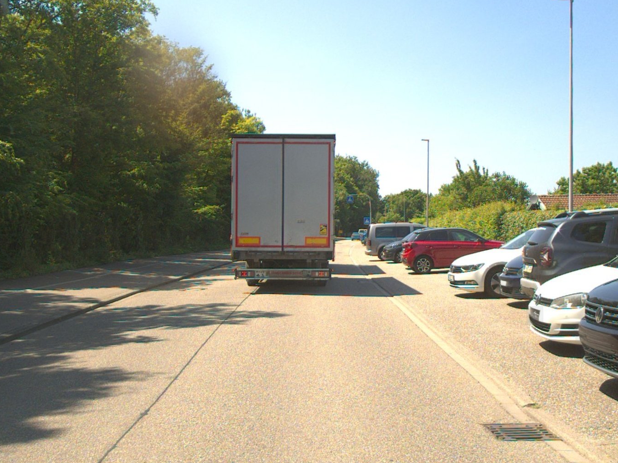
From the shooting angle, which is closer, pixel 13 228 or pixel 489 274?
pixel 489 274

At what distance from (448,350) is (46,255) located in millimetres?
22377

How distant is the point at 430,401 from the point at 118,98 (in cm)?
2571

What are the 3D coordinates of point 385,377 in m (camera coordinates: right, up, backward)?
(0.80, -1.45, -7.68)

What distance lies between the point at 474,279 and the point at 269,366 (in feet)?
28.4

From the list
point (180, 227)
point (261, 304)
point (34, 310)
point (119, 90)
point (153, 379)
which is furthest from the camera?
point (180, 227)

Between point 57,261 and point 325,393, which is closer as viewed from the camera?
point 325,393

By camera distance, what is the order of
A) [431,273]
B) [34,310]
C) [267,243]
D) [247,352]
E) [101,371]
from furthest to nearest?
[431,273], [267,243], [34,310], [247,352], [101,371]

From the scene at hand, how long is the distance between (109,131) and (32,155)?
31.7ft

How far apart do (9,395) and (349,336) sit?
482 centimetres

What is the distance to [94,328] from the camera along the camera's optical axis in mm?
11978

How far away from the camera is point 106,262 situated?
31445mm

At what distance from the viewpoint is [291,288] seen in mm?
18287

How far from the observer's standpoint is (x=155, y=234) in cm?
4521

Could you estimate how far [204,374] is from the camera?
7.80 m

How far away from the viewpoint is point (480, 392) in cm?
711

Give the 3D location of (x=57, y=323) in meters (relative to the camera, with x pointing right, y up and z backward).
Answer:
(-4.38, -1.54, -12.97)

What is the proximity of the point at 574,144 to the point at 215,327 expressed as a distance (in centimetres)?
1591

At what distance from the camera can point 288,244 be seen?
17755mm

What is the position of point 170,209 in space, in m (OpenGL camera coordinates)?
(-8.85, 1.33, -47.49)

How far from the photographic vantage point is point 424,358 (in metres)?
8.87

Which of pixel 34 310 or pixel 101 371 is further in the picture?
pixel 34 310

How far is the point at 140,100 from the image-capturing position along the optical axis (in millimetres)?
29851
